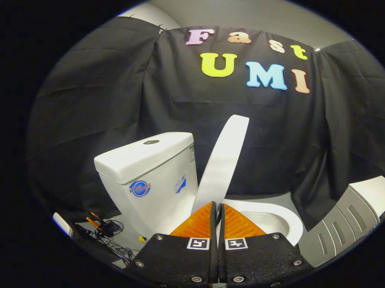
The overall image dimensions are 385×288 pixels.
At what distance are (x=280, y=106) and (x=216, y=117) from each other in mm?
583

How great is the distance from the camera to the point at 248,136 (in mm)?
1009

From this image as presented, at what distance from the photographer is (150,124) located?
3.605ft

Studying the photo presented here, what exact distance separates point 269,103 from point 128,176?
3.762ft

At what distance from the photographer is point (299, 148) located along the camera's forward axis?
0.913 meters

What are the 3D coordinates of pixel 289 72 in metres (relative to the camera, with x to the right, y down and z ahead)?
(0.860, -0.831, 0.821)

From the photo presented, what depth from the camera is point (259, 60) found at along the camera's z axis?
0.893 m

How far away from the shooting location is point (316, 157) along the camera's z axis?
78.9 cm

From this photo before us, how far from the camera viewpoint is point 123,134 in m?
0.936

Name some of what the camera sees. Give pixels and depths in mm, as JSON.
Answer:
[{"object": "tank", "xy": [148, 176], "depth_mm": 272}]

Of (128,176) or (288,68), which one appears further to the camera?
(288,68)

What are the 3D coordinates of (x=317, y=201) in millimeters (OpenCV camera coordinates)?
(1020, 572, 617)

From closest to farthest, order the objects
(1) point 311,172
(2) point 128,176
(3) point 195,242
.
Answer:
(3) point 195,242
(2) point 128,176
(1) point 311,172

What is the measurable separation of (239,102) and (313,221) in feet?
4.597

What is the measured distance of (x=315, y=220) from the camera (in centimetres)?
53.0

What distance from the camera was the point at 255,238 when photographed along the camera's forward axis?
57 millimetres

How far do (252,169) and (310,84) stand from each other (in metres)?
1.177
